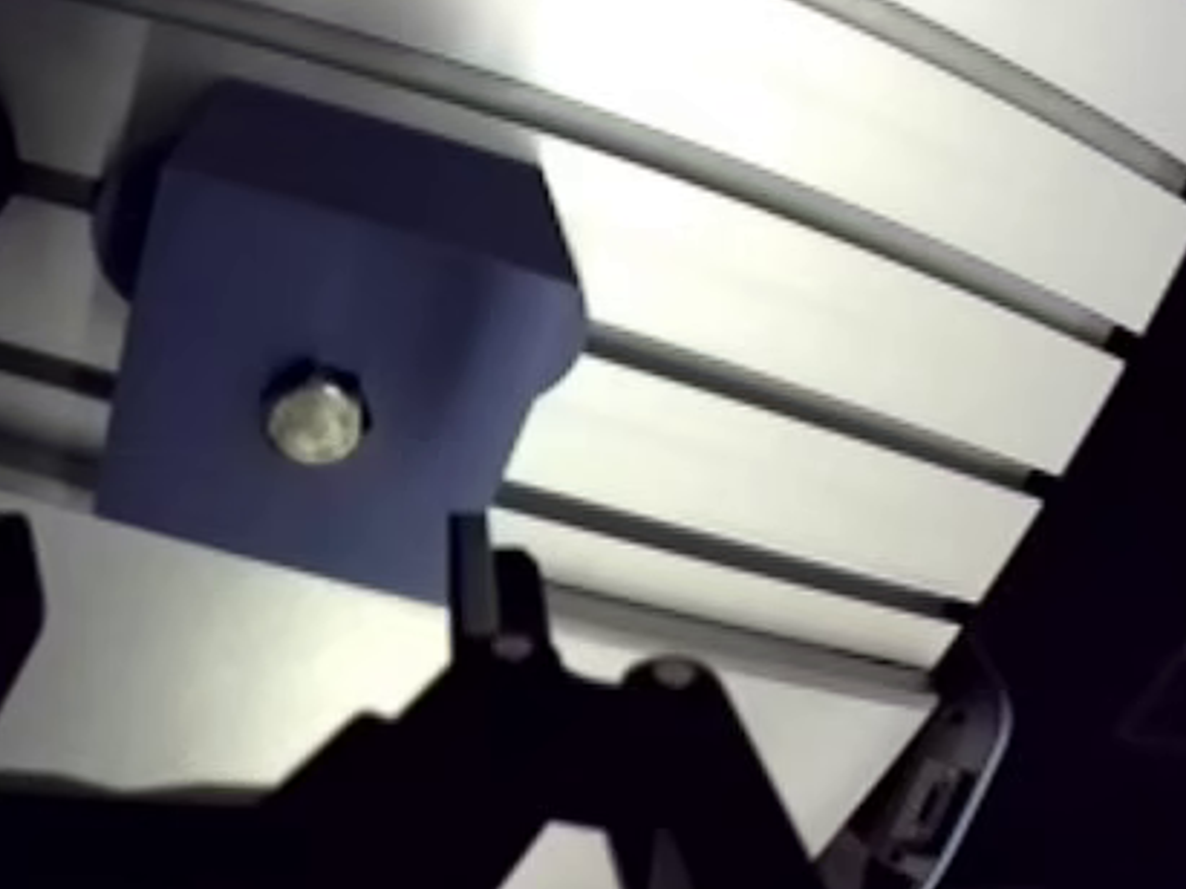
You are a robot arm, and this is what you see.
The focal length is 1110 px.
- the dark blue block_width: 0.07 metres
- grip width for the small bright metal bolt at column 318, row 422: 0.02 metres
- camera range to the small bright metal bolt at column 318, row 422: 0.20 metres
